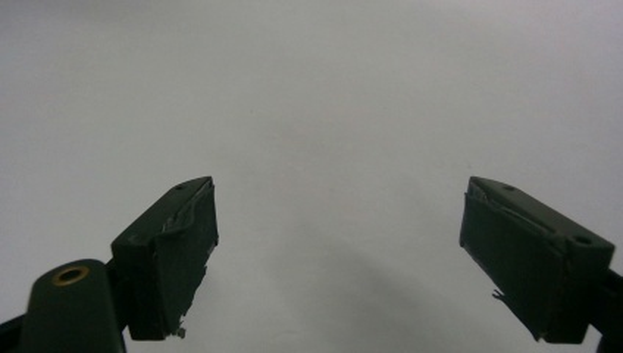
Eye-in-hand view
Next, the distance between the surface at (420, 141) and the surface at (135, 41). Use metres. approx 0.183 m
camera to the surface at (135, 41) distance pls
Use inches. I'd estimate 7.8 in.
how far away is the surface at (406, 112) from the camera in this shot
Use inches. It's about 7.2 in away.
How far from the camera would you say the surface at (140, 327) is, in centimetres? It's roughly 6.6 cm from the lens.
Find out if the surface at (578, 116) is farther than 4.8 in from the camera Yes
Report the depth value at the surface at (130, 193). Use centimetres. Around 14.3 cm.
